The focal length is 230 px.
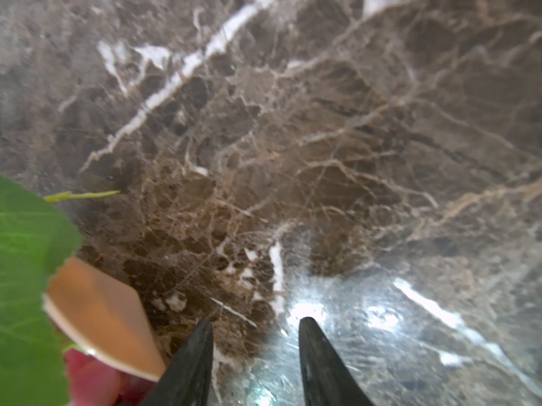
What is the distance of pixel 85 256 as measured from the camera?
0.503 feet

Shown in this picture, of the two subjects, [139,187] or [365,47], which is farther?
[139,187]

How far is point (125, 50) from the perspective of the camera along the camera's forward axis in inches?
4.29

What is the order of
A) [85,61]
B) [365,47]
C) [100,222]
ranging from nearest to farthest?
[365,47] < [85,61] < [100,222]

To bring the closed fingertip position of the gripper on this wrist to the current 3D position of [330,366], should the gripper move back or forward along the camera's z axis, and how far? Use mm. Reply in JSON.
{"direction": "back", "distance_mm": 26}

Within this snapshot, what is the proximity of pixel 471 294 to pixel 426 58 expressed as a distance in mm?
88

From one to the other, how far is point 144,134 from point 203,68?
0.153ft

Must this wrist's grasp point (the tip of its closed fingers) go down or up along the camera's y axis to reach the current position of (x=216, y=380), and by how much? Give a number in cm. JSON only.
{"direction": "down", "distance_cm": 6.1}

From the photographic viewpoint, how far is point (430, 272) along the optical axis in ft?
0.330

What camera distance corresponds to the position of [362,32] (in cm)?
8.5

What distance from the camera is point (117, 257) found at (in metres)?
0.145

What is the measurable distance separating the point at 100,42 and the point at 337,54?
0.390ft

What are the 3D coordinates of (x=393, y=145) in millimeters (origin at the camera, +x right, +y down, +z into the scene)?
(47, -21, 92)

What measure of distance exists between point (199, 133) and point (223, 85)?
2.4 centimetres

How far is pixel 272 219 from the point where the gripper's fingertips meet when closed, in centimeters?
4.6

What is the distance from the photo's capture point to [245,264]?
122 mm

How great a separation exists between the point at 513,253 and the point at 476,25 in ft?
0.254

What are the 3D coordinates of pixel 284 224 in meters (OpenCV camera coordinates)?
(0.006, 0.010, 0.111)

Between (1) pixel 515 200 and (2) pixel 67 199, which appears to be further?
(2) pixel 67 199

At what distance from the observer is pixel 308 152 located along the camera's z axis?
10.0 cm

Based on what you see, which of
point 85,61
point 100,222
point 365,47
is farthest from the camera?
point 100,222

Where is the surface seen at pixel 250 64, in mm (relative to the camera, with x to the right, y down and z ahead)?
(-9, -56, 97)

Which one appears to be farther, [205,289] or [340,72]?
[205,289]

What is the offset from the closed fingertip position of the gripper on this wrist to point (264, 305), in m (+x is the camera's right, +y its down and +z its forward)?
(0.003, 0.003, 0.031)

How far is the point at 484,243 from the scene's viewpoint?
0.093 m

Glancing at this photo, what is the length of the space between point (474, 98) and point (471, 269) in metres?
0.061

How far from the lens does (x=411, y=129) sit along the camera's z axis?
89 millimetres
